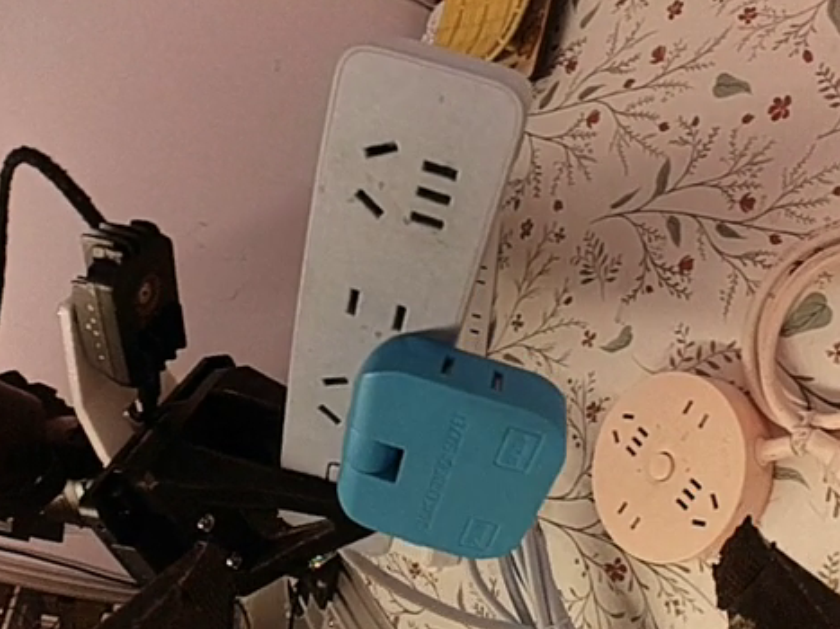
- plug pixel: (x=450, y=451)
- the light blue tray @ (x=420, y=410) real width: light blue tray not found
